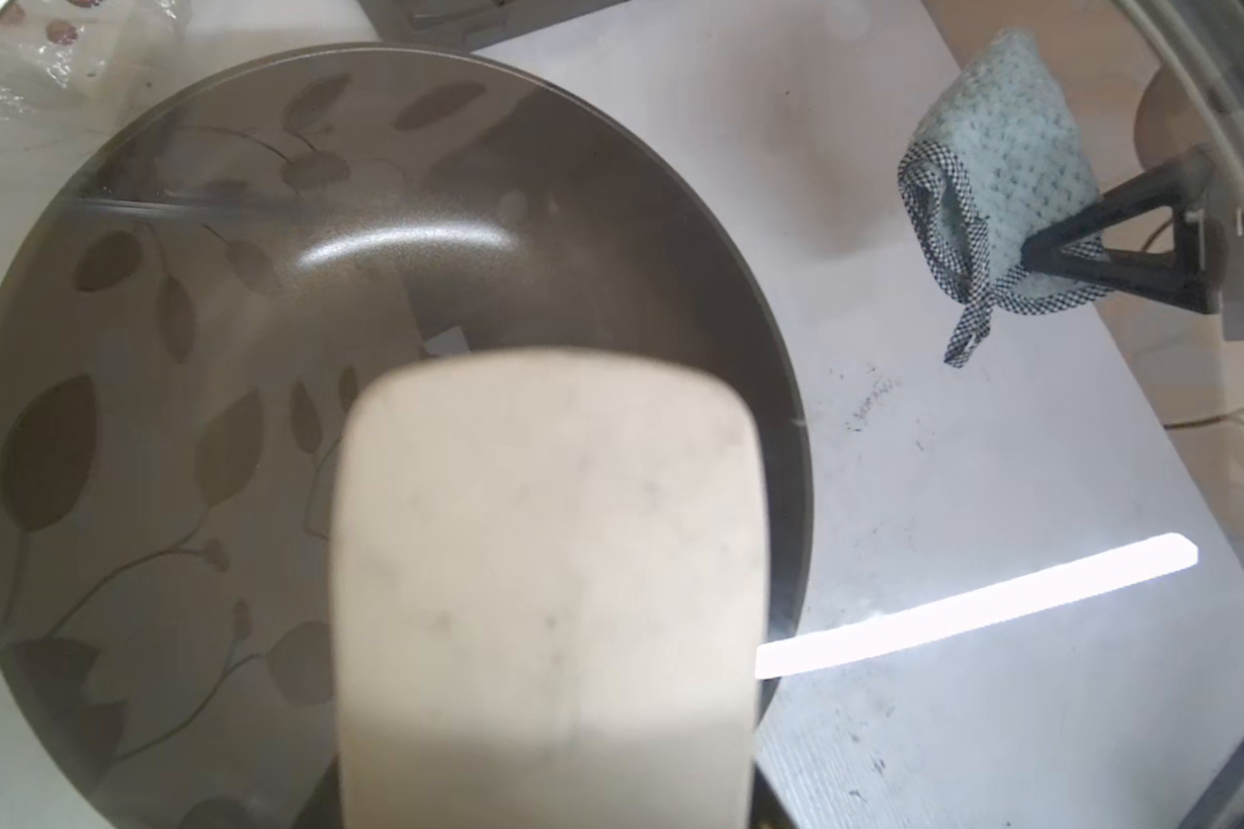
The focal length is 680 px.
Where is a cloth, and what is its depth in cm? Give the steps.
Location: (997, 174)
Edge pixels: (967, 67), (1032, 314)
Apparent span = √((1032 - 967)² + (314 - 67)²) = 255 px
True span ≈ 13.1 cm
Distance from the camera = focal length × true span / apparent span = 680 × 13.1 / 255 = 34.9 cm
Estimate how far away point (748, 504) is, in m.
0.069
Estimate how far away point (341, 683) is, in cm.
6.8
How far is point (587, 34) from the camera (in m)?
0.466
